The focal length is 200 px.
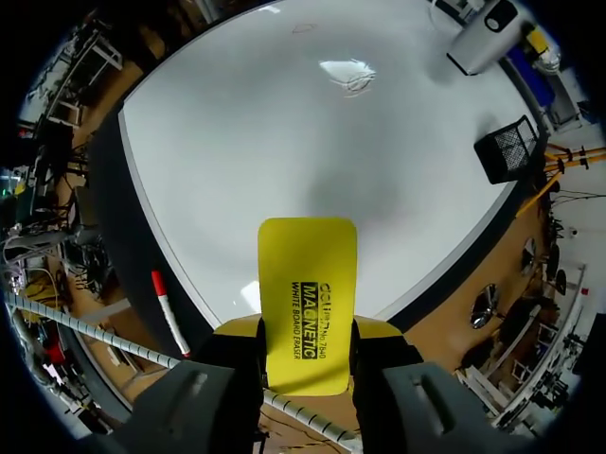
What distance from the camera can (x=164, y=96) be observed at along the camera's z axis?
0.682 ft

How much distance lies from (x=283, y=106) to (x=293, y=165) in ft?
0.270

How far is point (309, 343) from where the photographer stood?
87mm

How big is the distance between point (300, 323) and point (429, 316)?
0.246 m

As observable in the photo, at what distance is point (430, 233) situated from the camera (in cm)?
21.6

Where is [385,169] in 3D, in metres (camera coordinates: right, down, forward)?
(0.090, -0.072, 0.212)

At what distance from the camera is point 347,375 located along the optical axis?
8.6 centimetres

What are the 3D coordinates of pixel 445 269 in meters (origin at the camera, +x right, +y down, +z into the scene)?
(0.184, 0.050, 0.218)

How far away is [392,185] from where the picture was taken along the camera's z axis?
0.213 meters

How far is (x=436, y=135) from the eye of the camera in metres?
0.208

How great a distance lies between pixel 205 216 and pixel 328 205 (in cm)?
14.4

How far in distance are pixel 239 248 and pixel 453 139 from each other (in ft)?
1.063

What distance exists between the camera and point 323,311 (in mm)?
88

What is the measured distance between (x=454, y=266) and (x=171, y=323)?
410 millimetres

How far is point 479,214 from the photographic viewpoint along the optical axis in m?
0.213

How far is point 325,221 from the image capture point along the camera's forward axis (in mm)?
90

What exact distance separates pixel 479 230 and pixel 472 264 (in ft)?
0.169

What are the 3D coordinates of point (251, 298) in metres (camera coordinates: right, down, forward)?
(-0.067, 0.079, 0.221)
